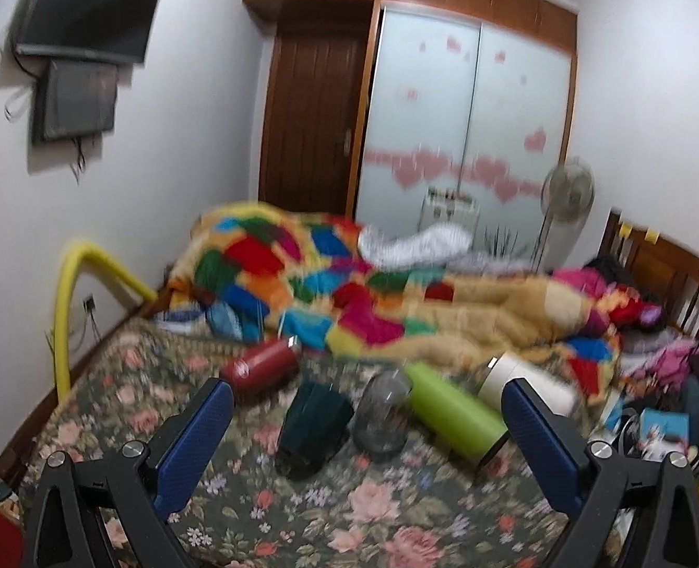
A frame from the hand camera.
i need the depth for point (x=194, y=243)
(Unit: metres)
0.91
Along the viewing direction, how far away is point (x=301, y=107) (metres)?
2.50
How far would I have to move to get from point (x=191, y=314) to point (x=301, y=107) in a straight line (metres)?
2.38
